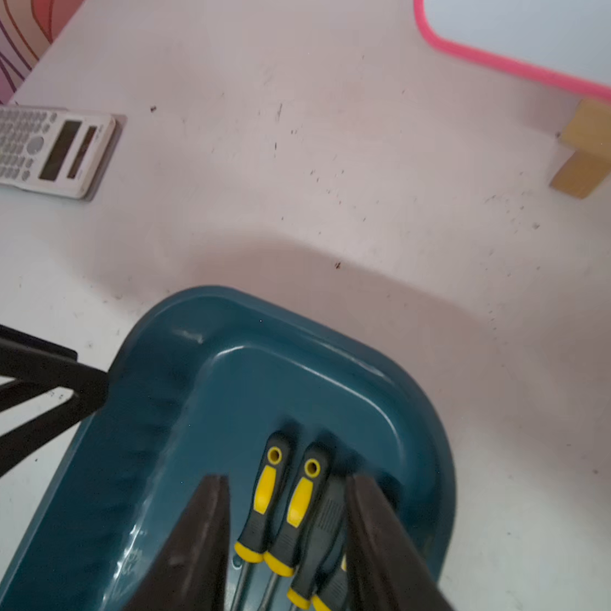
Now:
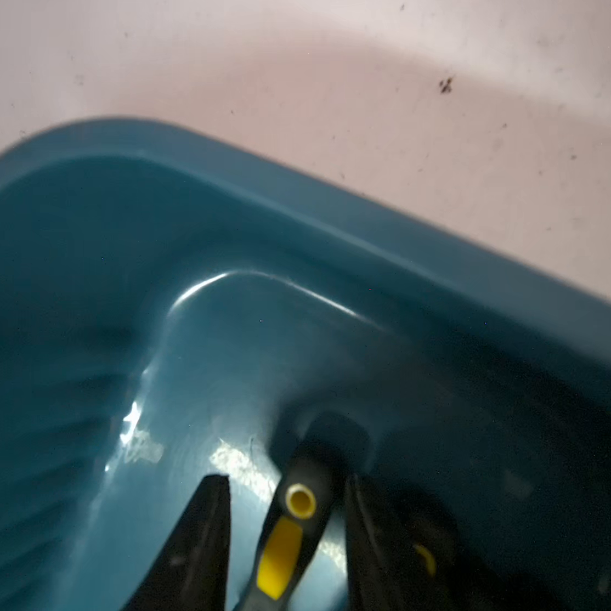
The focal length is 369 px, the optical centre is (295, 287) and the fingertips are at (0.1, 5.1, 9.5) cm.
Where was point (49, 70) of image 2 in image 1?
[151, 248]
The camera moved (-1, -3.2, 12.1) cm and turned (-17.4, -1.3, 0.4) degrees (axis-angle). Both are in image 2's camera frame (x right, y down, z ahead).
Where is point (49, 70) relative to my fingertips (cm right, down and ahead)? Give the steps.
Match in image 1: (151, 248)
Lens distortion: small
Corrected for the turn = (151, 248) rotated by (17.4, 1.3, -0.4) degrees = (148, 129)
Disparity in x = 148 − 49 = 99 px
Pixels from centre = 148 − 295 = -147 px
Depth = (focal length × move right − pixels from centre × move ahead) / disparity = (369 × (-1) − (-147) × 12.1) / 99 = (-369 − (-1778.7)) / 99 = 1409.7 / 99 = 14.2 cm
Right of the camera ≈ -9.5 cm
Down from the camera ≈ -7.8 cm
From the fingertips = (right, down, depth) − fingertips = (-9.5, -7.8, 14.2) − (0.1, 5.1, 9.5) = (-9.6, -12.9, 4.7) cm
Between the fingers? no
